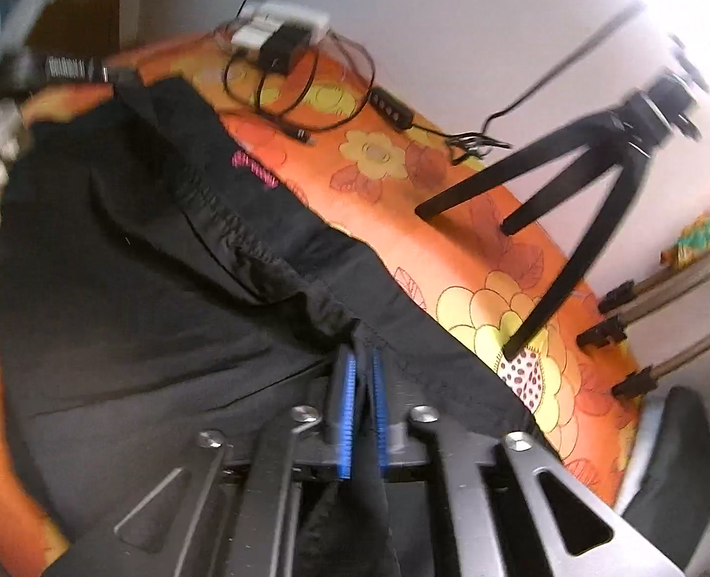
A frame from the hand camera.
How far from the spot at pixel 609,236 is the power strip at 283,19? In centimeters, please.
35.8
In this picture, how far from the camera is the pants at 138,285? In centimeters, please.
12.3
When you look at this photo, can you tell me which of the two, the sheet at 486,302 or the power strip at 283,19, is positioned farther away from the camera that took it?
power strip
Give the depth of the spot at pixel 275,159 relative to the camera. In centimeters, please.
19.3
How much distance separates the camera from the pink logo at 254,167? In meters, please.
0.180
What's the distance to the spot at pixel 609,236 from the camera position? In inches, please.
4.4
